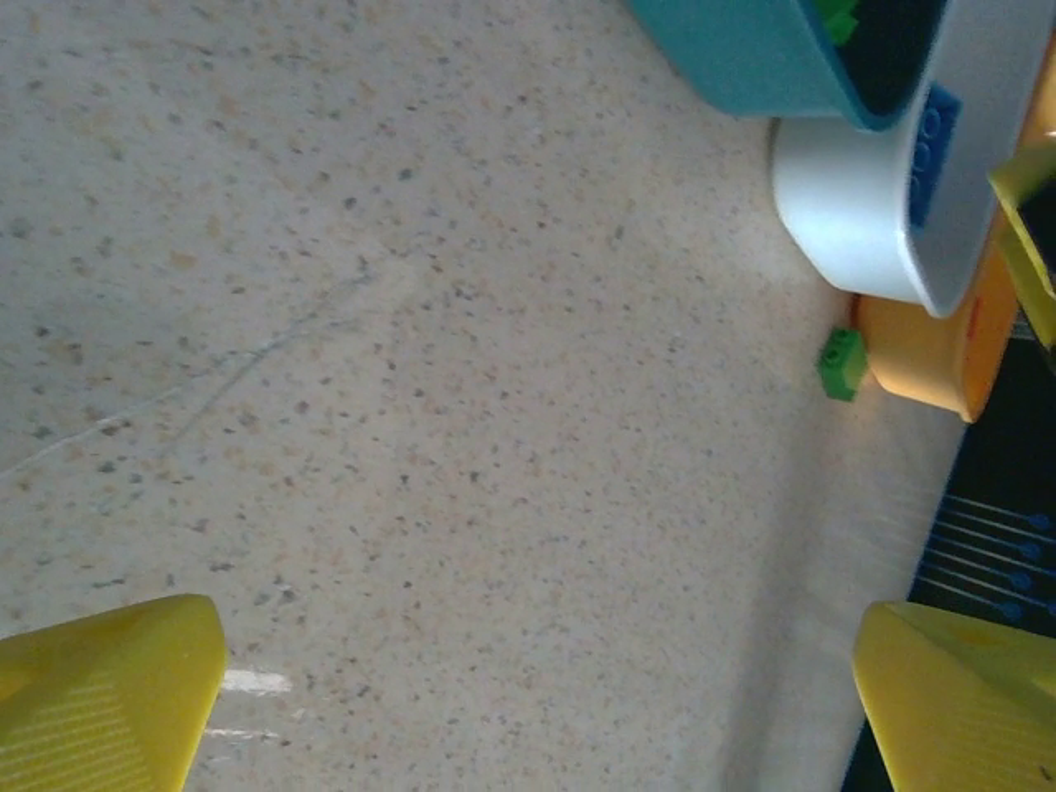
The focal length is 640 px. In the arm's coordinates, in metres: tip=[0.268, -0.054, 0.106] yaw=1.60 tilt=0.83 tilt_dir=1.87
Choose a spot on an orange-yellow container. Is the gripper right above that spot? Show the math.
Orange-yellow container: pixel (936, 362)
Spot straight below the gripper: (254, 461)
Error right in the picture ≈ 0.385 m
Error up in the picture ≈ -0.028 m, after correcting for the viewing angle (in raw pixels, the point is above the landing spot)
Picture right, in the arm's axes = (cos(yaw), sin(yaw)) = (cos(1.60), sin(1.60)) = (-0.029, 1.000)
Picture up, in the arm's axes = (-sin(yaw), cos(yaw)) = (-1.000, -0.029)
Move = error right · picture right + error up · picture up = 0.385 · (-0.029, 1.000) + (-0.028) · (-1.000, -0.029) = (0.017, 0.386) m
Goal = tip + move = (0.268, -0.054) + (0.017, 0.386) = (0.285, 0.332) m
Length of the move = √(0.017² + 0.386²) = 0.386 m
Lined up (within 0.02 m)? 0.386 ≥ 0.02, so no
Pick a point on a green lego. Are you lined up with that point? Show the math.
Green lego: pixel (842, 362)
Spot straight below the gripper: (254, 461)
Error right in the picture ≈ 0.351 m
Error up in the picture ≈ -0.029 m, after correcting for the viewing angle (in raw pixels, the point is above the landing spot)
Picture right, in the arm's axes = (cos(yaw), sin(yaw)) = (cos(1.60), sin(1.60)) = (-0.029, 1.000)
Picture up, in the arm's axes = (-sin(yaw), cos(yaw)) = (-1.000, -0.029)
Move = error right · picture right + error up · picture up = 0.351 · (-0.029, 1.000) + (-0.029) · (-1.000, -0.029) = (0.019, 0.352) m
Goal = tip + move = (0.268, -0.054) + (0.019, 0.352) = (0.287, 0.298) m
Length of the move = √(0.019² + 0.352²) = 0.353 m
Lined up (within 0.02 m)? 0.353 ≥ 0.02, so no
